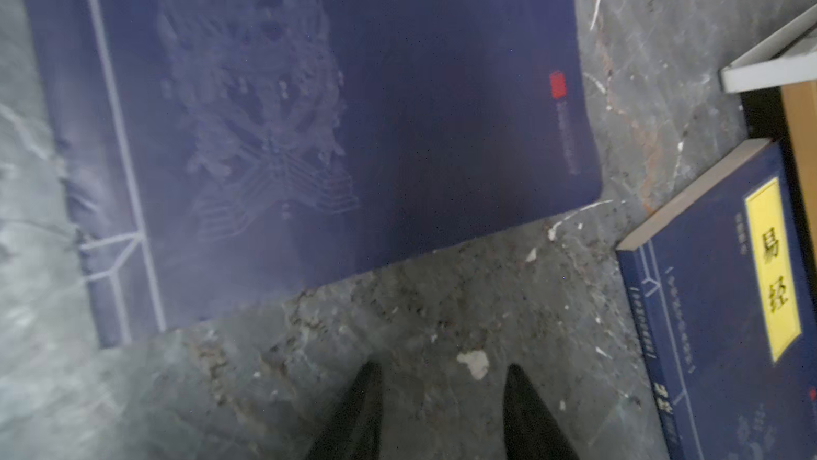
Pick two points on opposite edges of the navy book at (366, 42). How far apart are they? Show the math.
Real size ≈ 13.0 cm
Edges: (48, 107), (573, 1)
Size in the image = √((573 − 48)² + (107 − 1)²) = 536 px
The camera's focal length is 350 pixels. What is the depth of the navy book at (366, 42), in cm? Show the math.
Distance = focal length × real size / size in the image = 350 × 13.0 / 536 = 8.5 cm
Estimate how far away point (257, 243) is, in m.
0.075
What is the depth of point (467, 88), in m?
0.098
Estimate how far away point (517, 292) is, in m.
0.122
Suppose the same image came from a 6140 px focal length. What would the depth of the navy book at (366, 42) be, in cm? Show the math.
Distance = focal length × real size / size in the image = 6140 × 13.0 / 536 = 148.9 cm
